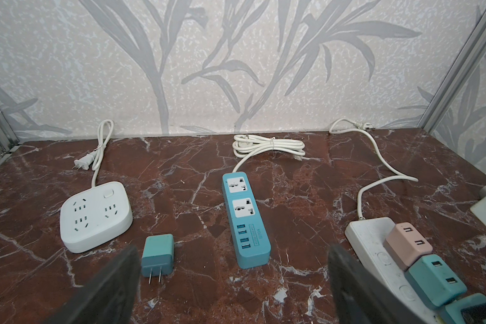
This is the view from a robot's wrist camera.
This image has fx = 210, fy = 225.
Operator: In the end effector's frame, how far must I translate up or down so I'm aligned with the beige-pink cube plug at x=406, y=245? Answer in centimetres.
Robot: 16.3 cm down.
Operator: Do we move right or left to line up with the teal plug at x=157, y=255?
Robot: Left.
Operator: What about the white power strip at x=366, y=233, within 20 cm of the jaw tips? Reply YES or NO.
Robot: NO.
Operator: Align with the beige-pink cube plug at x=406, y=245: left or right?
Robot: Right.
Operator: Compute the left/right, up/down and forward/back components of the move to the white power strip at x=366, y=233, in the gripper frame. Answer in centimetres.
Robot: 21.5 cm right; 19.4 cm down; 17.6 cm forward.
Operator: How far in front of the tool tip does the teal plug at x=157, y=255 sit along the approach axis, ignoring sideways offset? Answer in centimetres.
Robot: Approximately 14.0 cm.
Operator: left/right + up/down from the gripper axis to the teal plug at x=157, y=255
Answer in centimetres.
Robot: 10.6 cm left; 18.9 cm down.
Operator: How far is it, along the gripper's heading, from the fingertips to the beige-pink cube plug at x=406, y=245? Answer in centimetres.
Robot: Approximately 13.1 cm.
